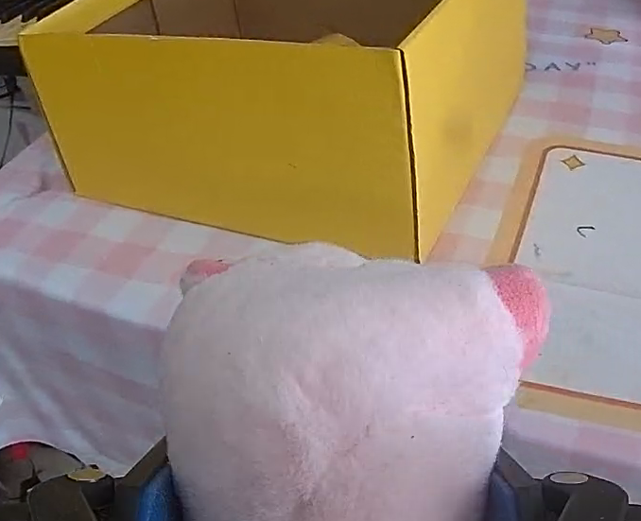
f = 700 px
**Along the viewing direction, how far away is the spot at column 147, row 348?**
I'd estimate 36 centimetres.

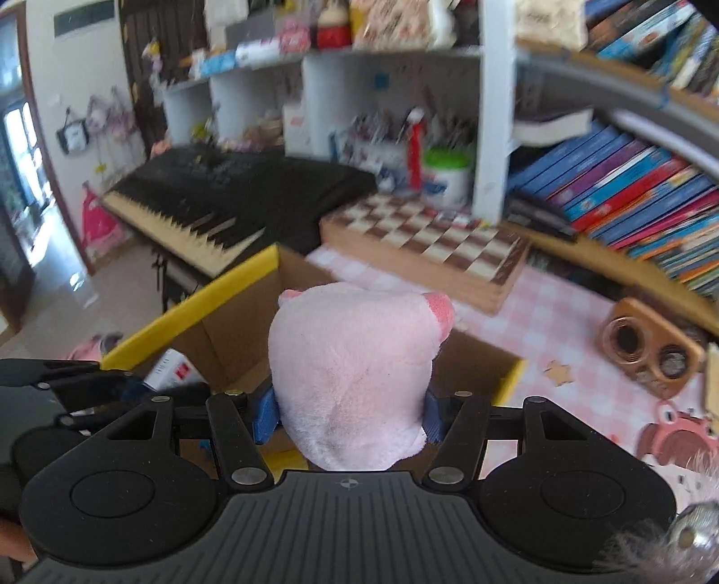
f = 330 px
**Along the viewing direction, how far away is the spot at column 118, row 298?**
I'd estimate 172 centimetres.

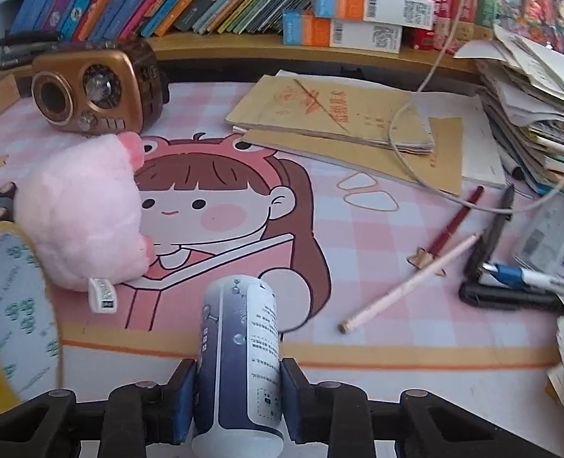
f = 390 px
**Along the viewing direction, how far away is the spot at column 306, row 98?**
I'd estimate 39 centimetres.

